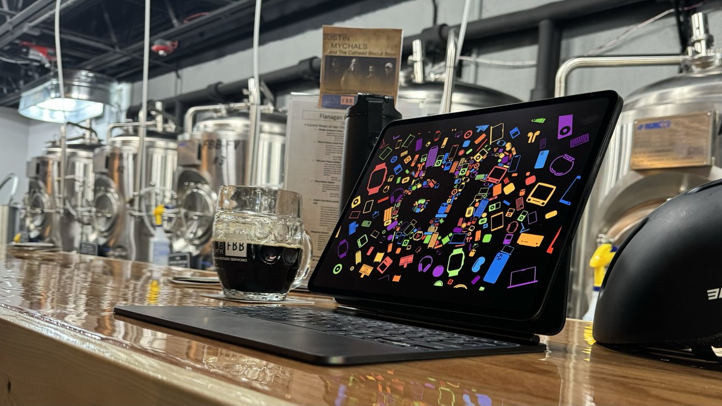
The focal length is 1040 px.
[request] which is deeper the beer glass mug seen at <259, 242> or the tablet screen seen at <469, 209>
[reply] The beer glass mug is further.
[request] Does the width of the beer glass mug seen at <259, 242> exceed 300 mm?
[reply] no
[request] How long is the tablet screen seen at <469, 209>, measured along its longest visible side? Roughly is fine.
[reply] Around 306 mm long.
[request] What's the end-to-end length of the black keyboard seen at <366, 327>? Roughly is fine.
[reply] Roughly 260 mm at its longest.
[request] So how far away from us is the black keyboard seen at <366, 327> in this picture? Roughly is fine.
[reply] The depth is 872 mm.
